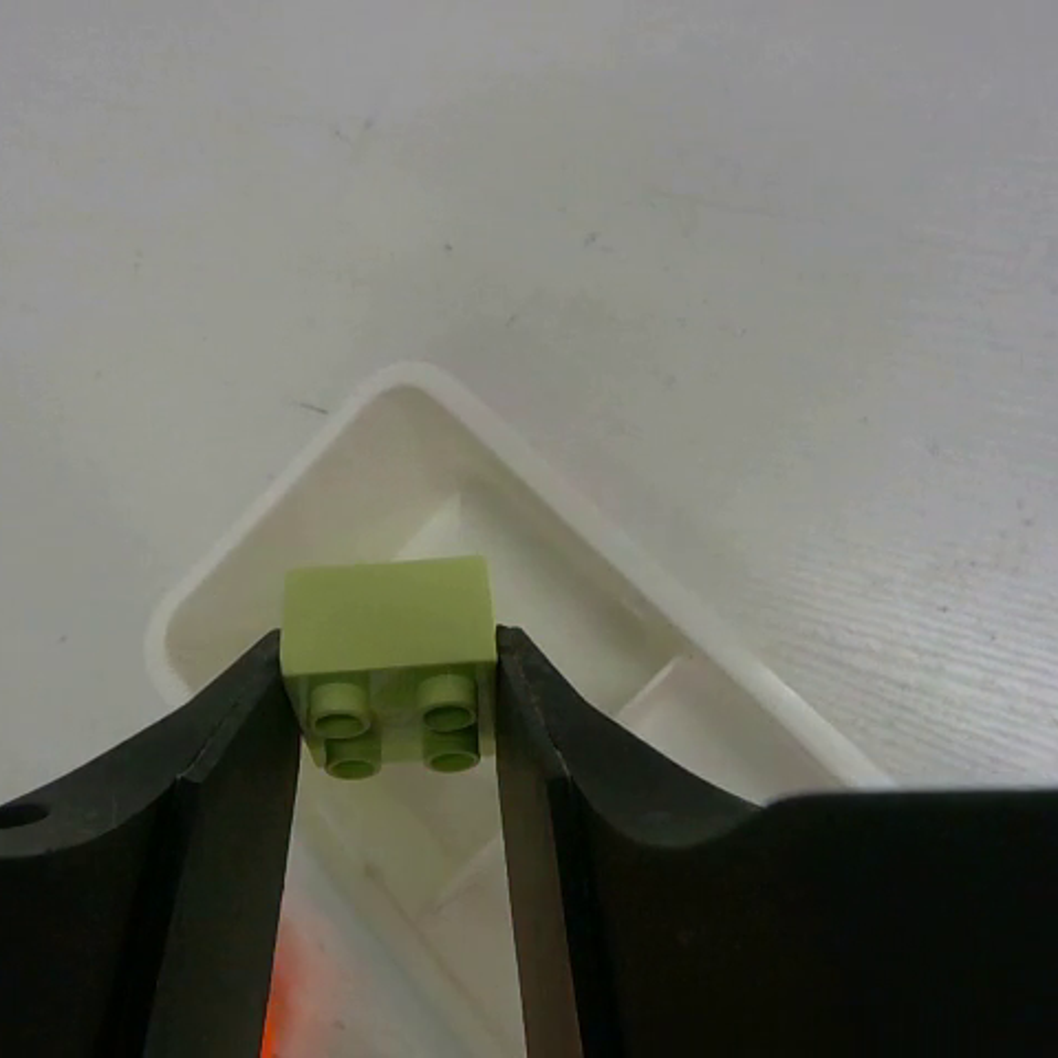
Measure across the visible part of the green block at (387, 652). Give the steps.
True size ≈ 3.4 cm
Edges: (382, 564), (395, 760)
Apparent size = sqrt((395 - 382)^2 + (760 - 564)^2) = 196 px
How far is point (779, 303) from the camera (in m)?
0.23
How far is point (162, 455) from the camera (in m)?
0.29
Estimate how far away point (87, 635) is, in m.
0.29
